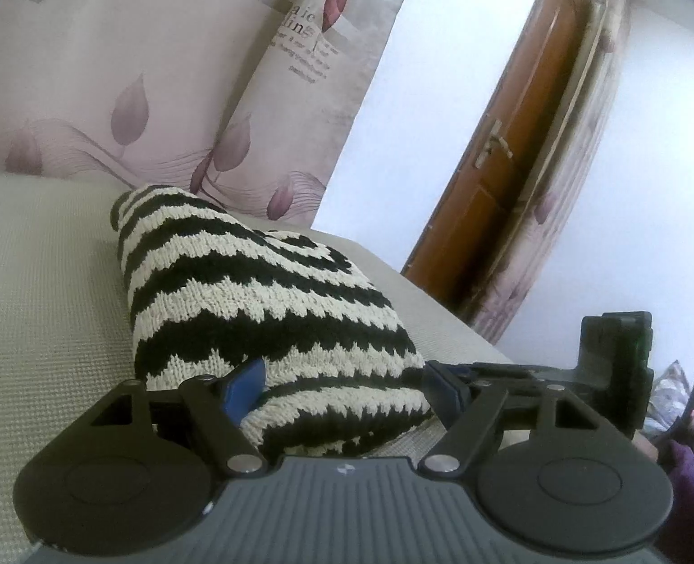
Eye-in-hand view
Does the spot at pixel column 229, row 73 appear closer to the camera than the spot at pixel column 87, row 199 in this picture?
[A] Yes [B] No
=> B
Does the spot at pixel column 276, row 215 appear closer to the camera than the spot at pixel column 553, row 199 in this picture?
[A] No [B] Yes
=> B
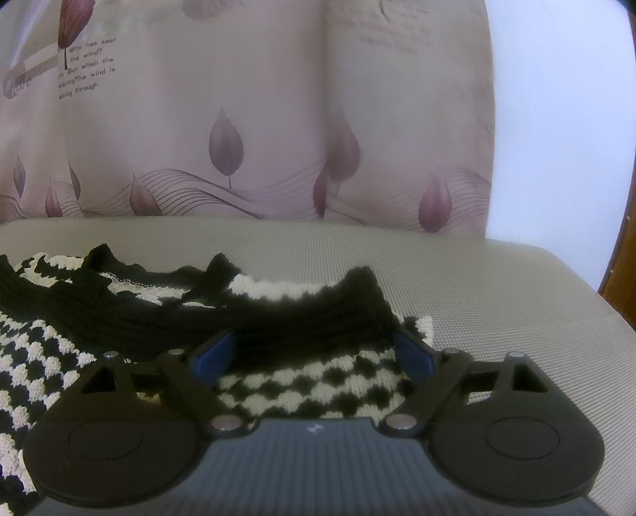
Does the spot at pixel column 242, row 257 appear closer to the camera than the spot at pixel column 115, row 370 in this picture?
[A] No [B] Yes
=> A
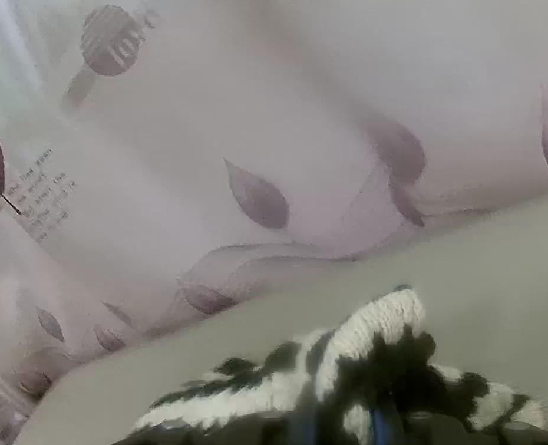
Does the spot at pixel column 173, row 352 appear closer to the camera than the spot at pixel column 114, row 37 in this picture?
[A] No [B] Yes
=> A
